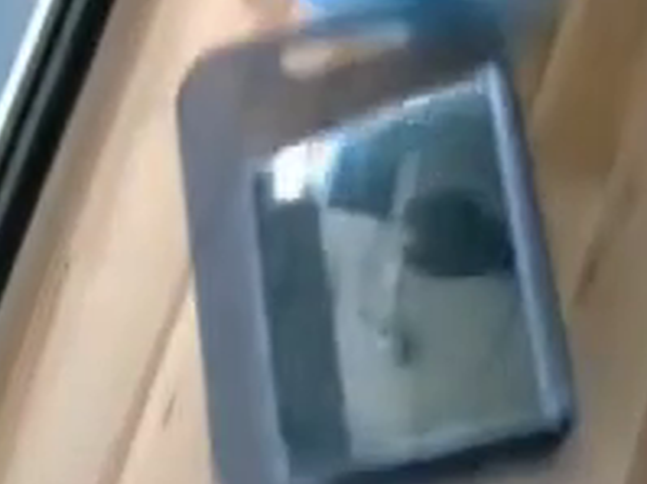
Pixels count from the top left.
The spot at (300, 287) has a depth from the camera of 18in.
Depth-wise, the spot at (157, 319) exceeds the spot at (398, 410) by 4in.
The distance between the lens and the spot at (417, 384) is 17in.
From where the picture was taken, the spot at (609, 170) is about 19in away.
